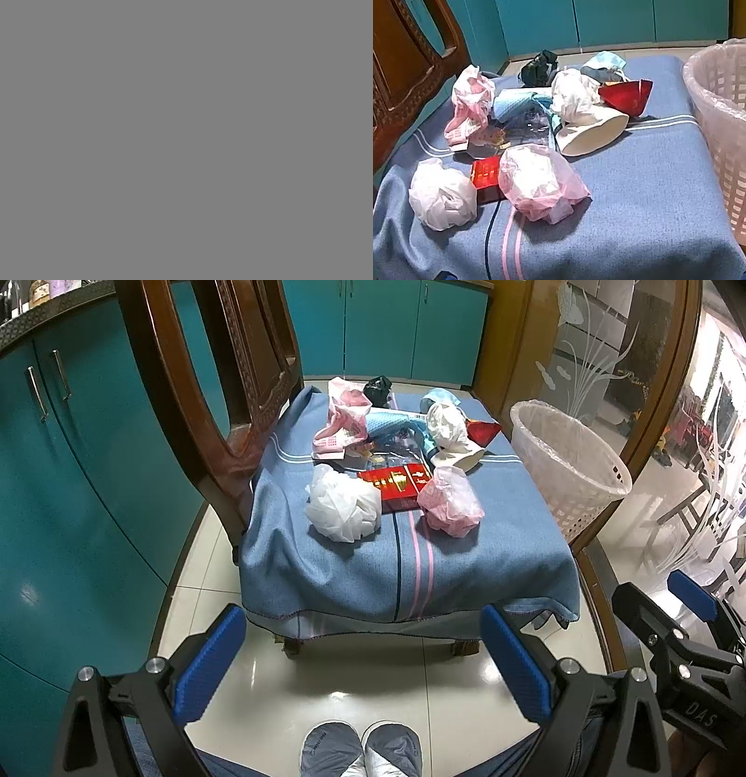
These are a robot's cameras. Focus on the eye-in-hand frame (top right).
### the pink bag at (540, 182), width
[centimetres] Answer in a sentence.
The width across the pink bag at (540, 182) works out to 8.5cm.

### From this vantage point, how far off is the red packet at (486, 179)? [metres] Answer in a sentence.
The red packet at (486, 179) has a depth from the camera of 0.364m.

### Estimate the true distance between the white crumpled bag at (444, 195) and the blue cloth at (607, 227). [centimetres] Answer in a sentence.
The estimated distance from the blue cloth at (607, 227) to the white crumpled bag at (444, 195) is 17.3cm.

